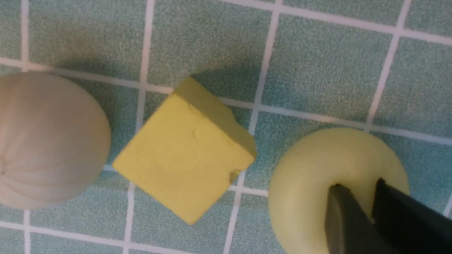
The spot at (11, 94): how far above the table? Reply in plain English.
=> Its height is 30 millimetres.
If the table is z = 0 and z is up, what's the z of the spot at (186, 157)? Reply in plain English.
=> Its height is 35 millimetres.
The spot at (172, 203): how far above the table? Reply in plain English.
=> It's 35 millimetres up.
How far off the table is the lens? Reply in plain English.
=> The camera is at 132 millimetres.
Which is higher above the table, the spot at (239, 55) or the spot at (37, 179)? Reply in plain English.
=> The spot at (37, 179) is higher.
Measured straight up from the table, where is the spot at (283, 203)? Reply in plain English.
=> It's 27 millimetres up.
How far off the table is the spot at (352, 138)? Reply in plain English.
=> It's 18 millimetres up.
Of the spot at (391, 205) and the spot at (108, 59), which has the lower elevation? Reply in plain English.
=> The spot at (108, 59) is lower.
